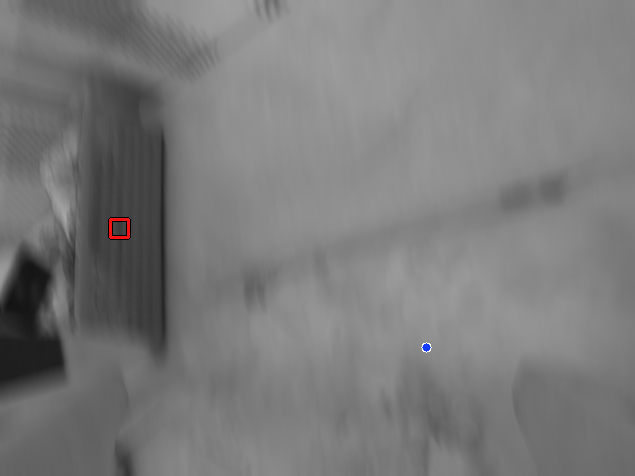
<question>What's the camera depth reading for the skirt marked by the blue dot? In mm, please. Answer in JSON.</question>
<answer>{"answer_mm": 182}</answer>
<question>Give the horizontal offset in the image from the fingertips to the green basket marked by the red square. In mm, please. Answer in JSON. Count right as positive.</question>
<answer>{"right_mm": -217}</answer>
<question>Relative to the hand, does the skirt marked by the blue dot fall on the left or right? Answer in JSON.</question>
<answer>{"answer": "right"}</answer>
